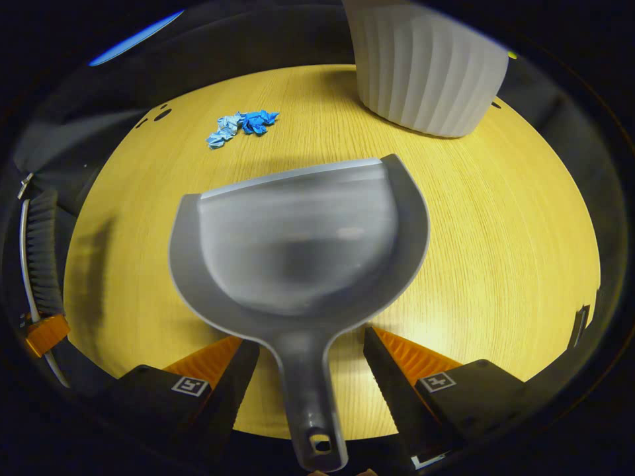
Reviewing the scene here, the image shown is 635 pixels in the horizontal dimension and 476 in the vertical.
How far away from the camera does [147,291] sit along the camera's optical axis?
0.548 ft

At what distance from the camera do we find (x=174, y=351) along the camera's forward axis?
144 millimetres

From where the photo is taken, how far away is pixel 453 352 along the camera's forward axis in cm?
12.4

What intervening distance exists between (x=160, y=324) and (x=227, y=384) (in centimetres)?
14.4

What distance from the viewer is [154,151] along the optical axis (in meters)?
0.251

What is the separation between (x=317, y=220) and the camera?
168 mm

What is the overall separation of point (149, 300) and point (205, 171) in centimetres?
18.0

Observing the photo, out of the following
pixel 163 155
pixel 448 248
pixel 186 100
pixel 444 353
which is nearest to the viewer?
pixel 444 353

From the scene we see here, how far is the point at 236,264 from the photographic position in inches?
6.32

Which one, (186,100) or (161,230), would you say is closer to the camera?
(161,230)

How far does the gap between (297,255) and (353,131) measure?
18.0 centimetres

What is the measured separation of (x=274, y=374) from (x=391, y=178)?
208 mm

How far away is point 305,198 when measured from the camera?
174 mm

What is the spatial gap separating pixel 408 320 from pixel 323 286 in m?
0.075

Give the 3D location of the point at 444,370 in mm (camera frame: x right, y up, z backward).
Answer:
(67, -75, -72)

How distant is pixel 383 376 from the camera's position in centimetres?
9.2

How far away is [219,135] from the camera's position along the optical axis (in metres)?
0.220

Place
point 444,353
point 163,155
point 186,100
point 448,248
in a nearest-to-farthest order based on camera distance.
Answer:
point 444,353
point 448,248
point 163,155
point 186,100

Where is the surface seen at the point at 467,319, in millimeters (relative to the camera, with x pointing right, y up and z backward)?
(130, -77, -134)

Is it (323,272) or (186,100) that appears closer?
(323,272)

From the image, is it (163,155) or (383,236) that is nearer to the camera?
(383,236)

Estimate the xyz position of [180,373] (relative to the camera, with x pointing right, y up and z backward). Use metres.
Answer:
(-0.068, -0.078, -0.068)

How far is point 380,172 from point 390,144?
7.2cm
